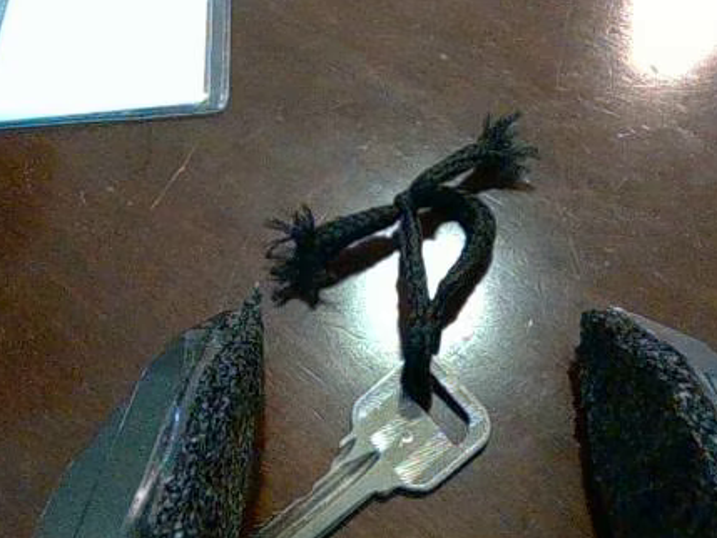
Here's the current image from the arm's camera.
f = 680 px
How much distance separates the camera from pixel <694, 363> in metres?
Around 0.086 meters.
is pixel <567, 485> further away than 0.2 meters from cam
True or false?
false
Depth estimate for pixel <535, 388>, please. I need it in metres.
Depth: 0.116 meters.
